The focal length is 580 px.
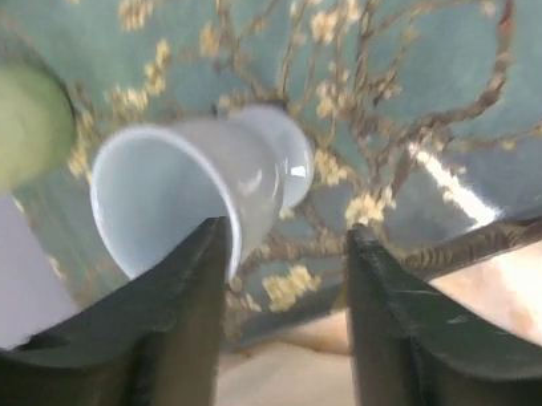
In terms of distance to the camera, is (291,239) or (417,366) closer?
(417,366)

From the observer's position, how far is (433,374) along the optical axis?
6.2 cm

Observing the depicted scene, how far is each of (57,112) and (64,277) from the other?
0.149m

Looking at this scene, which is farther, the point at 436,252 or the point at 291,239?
the point at 291,239

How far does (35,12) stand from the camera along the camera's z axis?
0.398 m

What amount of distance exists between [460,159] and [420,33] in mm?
66

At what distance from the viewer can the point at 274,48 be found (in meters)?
0.314

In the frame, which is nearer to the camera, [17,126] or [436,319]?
[436,319]

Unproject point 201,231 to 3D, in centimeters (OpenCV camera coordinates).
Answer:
(-1.6, 0.6, 13.5)

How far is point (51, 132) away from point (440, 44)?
26.3 cm

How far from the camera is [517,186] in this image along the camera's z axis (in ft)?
0.909

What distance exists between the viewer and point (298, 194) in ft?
1.111

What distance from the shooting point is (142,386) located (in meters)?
0.065

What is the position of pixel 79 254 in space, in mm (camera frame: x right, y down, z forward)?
(-152, 40, 461)

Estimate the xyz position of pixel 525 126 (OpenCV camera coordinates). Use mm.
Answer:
(120, -36, 265)

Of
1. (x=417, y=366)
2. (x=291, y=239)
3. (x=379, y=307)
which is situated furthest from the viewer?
(x=291, y=239)

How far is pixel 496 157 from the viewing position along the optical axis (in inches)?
10.90

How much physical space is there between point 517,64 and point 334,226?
0.134 meters

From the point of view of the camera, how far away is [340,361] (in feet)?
1.166

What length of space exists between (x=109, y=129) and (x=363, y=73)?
7.57 inches

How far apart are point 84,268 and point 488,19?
351 mm

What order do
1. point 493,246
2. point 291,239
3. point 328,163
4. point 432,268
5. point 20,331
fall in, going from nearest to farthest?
point 493,246, point 432,268, point 328,163, point 291,239, point 20,331

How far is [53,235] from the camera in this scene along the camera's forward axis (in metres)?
0.465
